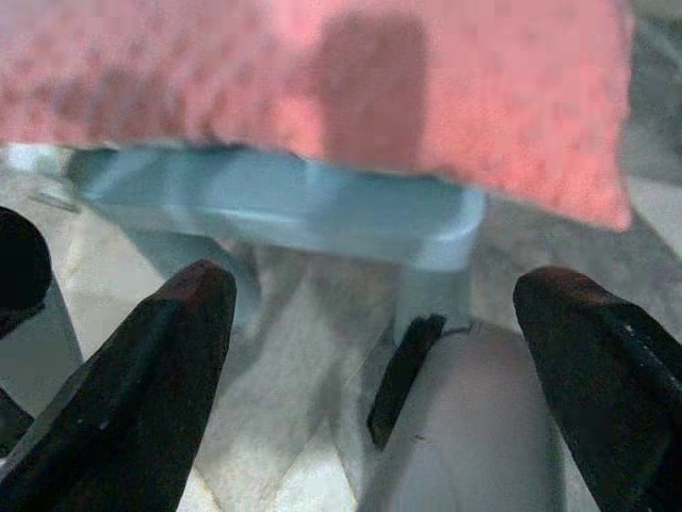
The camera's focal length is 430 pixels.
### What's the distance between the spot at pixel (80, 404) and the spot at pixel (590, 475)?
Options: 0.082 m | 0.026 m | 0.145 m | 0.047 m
0.082 m

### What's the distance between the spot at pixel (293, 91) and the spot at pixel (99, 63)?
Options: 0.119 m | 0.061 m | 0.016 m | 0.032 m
0.119 m

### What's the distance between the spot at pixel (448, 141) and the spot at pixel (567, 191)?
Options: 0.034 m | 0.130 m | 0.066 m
0.066 m

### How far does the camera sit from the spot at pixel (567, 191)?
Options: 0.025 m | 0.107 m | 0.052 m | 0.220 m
0.220 m

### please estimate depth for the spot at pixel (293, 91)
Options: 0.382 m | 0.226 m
0.226 m

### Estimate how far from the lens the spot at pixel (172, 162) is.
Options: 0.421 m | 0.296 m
0.296 m

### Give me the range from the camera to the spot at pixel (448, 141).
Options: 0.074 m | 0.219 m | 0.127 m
0.219 m

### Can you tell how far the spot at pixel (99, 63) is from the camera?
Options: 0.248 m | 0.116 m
0.248 m

